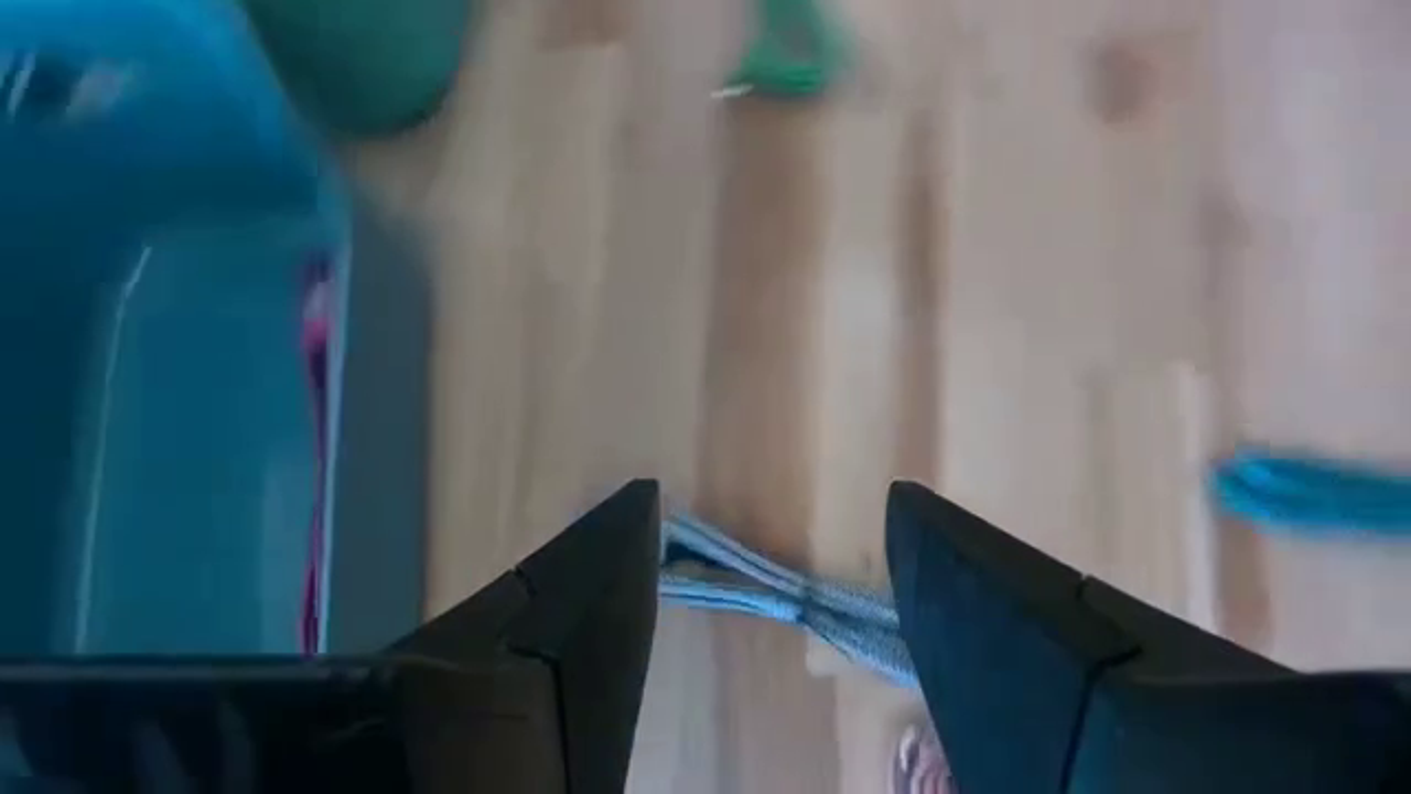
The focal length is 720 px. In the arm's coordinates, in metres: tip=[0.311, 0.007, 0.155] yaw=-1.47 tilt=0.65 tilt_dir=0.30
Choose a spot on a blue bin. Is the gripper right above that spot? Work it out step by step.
Blue bin: pixel (179, 206)
Spot straight below the gripper: (803, 576)
Error right in the picture ≈ -0.253 m
Error up in the picture ≈ 0.149 m
Picture right, in the arm's axes = (cos(yaw), sin(yaw)) = (cos(-1.47), sin(-1.47)) = (0.101, -0.995)
Picture up, in the arm's axes = (-sin(yaw), cos(yaw)) = (0.995, 0.101)
Move = error right × picture right + error up × picture up = -0.253 × (0.101, -0.995) + 0.149 × (0.995, 0.101) = (0.123, 0.267) m
Goal = tip + move = (0.311, 0.007) + (0.123, 0.267) = (0.434, 0.274) m
Length of the move = √(0.123² + 0.267²) = 0.294 m
Lined up (within 0.02 m)? 0.294 ≥ 0.02, so no
